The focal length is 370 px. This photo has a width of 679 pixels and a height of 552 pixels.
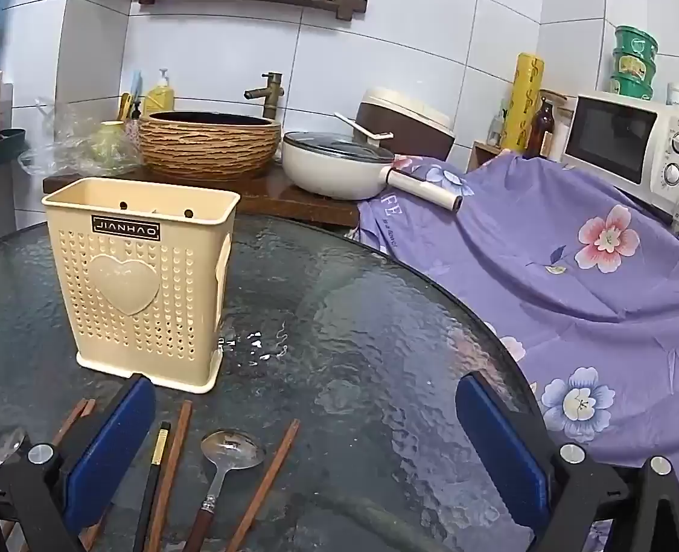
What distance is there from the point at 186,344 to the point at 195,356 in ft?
0.042

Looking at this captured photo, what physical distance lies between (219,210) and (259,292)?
195 millimetres

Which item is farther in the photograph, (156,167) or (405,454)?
(156,167)

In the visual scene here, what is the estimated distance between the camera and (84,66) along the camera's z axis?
73.3 cm

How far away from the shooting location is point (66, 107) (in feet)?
2.241

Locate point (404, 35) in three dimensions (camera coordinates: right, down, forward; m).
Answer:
(0.242, -0.813, 1.063)

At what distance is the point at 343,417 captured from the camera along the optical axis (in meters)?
0.306

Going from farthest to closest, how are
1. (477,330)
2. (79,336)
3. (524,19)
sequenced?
(524,19), (477,330), (79,336)

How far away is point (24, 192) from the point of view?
2.417 ft

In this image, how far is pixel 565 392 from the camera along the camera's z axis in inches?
21.40

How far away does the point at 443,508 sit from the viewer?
0.772 feet

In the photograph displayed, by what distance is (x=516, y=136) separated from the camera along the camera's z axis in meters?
1.087

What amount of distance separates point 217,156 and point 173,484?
73.4 centimetres

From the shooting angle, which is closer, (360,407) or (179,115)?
(360,407)

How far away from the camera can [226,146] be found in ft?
2.564

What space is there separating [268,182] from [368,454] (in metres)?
0.781

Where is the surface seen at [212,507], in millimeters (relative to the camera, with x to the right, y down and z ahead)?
(-75, 145, 189)

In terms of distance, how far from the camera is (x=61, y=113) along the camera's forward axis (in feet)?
2.241

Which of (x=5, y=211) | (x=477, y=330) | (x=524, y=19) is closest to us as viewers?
(x=477, y=330)

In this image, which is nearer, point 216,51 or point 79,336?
point 79,336

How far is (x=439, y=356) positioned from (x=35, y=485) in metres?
0.408

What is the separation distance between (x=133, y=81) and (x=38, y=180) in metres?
0.486

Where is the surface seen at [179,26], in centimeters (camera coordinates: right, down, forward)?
(-50.9, -83.0, 94.1)
